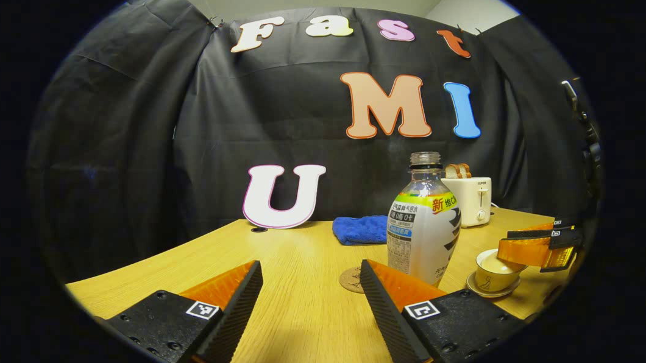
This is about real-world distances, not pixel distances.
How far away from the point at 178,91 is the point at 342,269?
957 millimetres

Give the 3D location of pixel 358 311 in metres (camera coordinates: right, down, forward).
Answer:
(0.044, 0.174, 0.179)

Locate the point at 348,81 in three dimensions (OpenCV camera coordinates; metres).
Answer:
(0.108, -0.451, 0.678)

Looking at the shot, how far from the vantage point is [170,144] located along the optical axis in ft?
2.047

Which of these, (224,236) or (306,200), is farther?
(306,200)

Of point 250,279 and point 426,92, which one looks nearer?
point 250,279

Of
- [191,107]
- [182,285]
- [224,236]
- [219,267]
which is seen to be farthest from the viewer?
[191,107]

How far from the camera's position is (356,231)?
1.621 feet

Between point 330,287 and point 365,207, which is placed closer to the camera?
point 330,287

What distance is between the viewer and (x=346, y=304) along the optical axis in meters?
0.197

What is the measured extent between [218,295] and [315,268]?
10.08 inches

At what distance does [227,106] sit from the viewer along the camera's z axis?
0.664 metres

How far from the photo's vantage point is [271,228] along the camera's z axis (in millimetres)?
591

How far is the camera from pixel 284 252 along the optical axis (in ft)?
1.276

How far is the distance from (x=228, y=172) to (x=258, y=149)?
0.501ft

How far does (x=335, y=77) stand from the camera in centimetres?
68.6

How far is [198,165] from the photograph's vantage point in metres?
0.651

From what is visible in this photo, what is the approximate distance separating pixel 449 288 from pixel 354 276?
0.490ft

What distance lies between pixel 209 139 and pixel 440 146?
92.0 centimetres

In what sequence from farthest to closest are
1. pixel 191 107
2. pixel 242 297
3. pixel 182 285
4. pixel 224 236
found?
pixel 191 107 > pixel 224 236 > pixel 182 285 > pixel 242 297

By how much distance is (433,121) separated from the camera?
0.676 meters

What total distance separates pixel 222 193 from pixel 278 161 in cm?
25.8

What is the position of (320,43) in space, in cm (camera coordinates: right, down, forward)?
(0.1, -71.7, 68.3)
